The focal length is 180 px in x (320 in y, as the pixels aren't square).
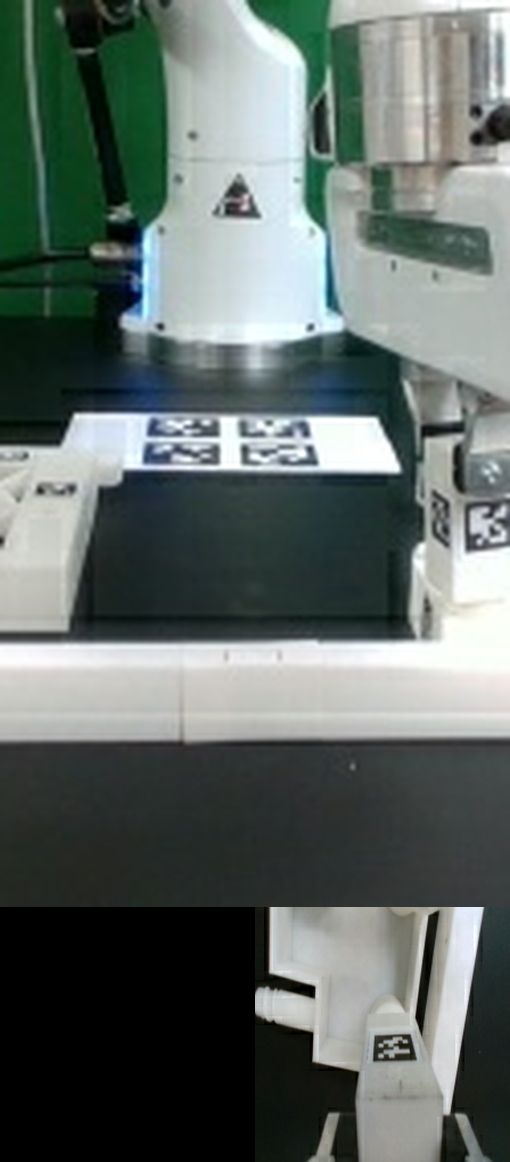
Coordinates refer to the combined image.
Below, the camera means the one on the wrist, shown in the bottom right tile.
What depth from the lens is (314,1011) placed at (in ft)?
0.449

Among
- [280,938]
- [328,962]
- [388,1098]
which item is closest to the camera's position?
[388,1098]

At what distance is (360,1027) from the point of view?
0.515ft

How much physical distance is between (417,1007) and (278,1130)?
0.143 meters

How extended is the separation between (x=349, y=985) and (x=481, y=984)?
115 millimetres

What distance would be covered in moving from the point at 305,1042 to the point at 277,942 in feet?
0.174

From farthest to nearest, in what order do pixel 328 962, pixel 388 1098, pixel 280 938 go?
pixel 328 962 > pixel 280 938 > pixel 388 1098

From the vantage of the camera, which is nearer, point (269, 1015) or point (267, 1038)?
point (269, 1015)

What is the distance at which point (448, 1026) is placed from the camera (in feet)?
0.433

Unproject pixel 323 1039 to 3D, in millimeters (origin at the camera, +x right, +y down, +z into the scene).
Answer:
(-48, 3, 144)

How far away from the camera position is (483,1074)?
0.565ft

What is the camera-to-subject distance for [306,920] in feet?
0.464

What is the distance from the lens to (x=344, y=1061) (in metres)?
0.133

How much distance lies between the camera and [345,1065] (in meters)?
0.133

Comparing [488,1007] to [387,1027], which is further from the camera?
[488,1007]

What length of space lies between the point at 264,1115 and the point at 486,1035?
209 millimetres

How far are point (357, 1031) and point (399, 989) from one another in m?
0.042

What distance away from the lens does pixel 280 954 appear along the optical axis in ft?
0.416

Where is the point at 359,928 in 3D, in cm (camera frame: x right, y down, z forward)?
(-2.0, -4.7, 14.5)

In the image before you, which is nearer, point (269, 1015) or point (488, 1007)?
point (269, 1015)

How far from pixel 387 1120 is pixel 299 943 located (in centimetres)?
11.9

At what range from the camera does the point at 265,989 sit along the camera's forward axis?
0.442 ft

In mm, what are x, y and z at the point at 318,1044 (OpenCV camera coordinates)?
(-48, 5, 130)
